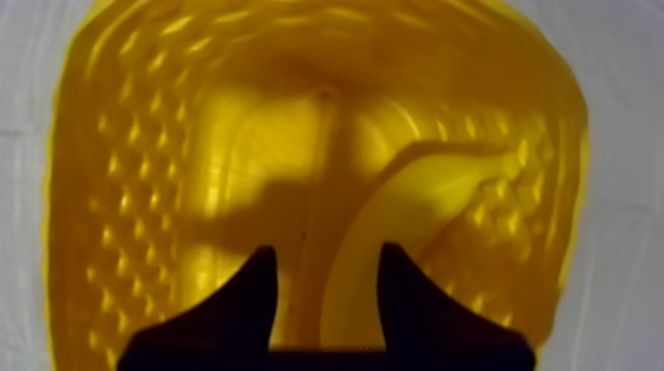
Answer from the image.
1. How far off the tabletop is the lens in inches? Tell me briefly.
The camera is at 8.1 inches.
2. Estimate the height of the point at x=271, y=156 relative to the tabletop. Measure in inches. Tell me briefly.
It's 0.6 inches up.
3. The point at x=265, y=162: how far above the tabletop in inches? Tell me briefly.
It's 0.6 inches up.
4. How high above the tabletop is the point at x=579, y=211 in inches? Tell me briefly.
Its height is 0.0 inches.
